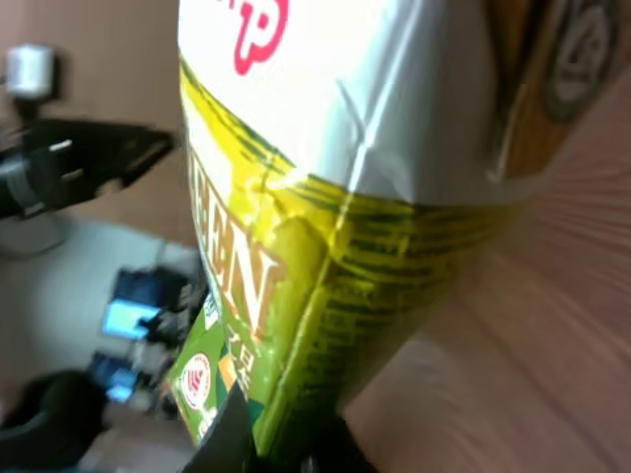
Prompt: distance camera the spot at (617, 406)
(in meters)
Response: 0.338 m.

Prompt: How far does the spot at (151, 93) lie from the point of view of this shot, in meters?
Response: 0.786 m.

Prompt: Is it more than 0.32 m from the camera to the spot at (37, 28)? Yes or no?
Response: Yes.

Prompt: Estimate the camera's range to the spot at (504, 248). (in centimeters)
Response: 48.8 cm.

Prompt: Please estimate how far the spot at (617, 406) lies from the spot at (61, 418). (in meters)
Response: 0.482 m.

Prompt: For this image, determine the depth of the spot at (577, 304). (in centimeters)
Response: 39.2 cm.

